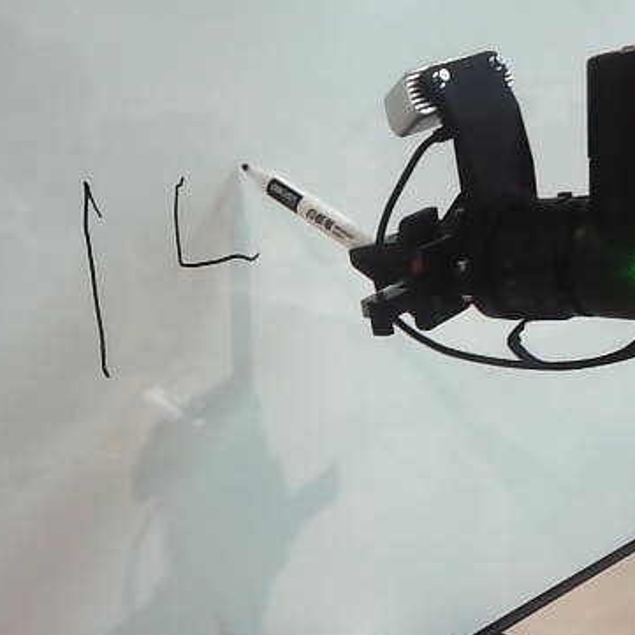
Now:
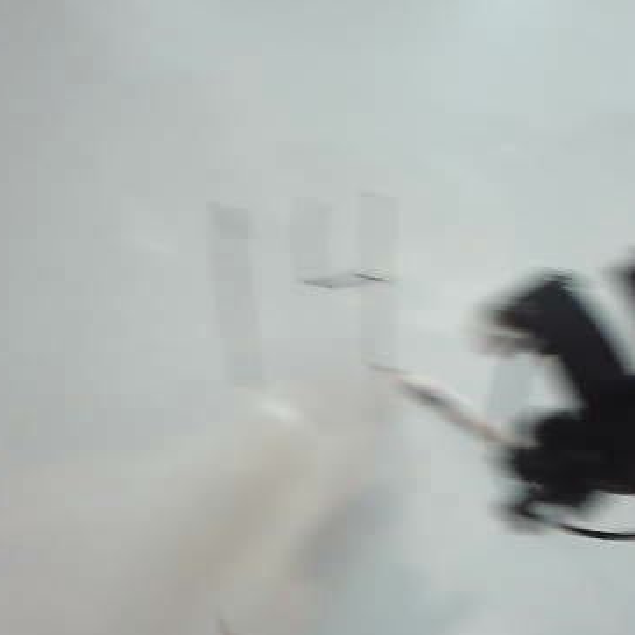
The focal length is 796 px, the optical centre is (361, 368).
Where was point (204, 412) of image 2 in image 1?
[42, 401]
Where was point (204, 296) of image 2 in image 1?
[34, 273]
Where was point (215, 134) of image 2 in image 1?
[35, 92]
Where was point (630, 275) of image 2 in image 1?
moved
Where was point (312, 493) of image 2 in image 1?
[169, 479]
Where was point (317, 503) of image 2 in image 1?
[176, 490]
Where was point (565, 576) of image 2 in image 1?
[433, 541]
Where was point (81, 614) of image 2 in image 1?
out of view
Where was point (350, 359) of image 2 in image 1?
[204, 336]
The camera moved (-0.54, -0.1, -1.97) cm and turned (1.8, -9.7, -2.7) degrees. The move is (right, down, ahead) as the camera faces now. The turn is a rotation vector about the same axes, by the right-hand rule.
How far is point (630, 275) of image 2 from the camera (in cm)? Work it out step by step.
Match in image 1: it moved, so can't triangulate
Depth ≈ 37.0 cm
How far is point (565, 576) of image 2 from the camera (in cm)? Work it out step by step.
Match in image 1: (433, 541)
Lens distortion: small
With the camera's turn undone = (433, 541) rotated by (-1.8, 9.7, 2.7) degrees = (564, 580)
Parallax in y = 580 - 576 = 4 px, too small to triangulate
Depth ≈ 71.4 cm
